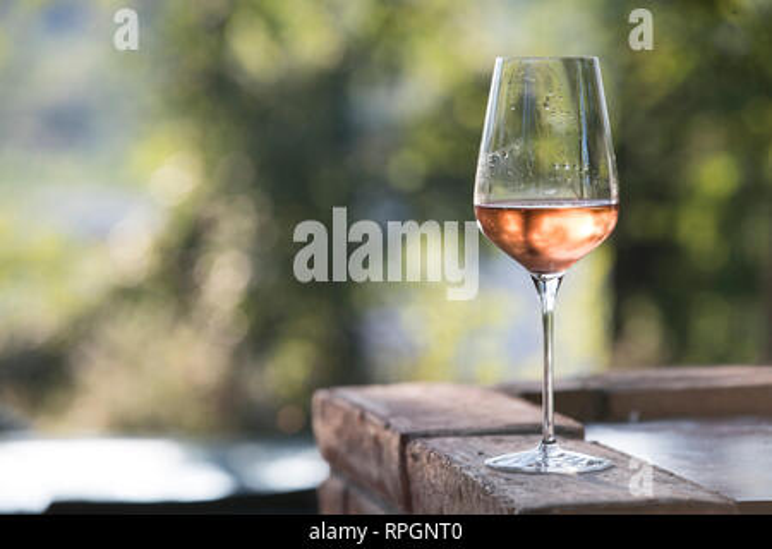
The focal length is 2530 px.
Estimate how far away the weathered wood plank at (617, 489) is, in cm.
137.3
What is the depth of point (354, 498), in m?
1.692
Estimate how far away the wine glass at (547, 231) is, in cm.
141.4
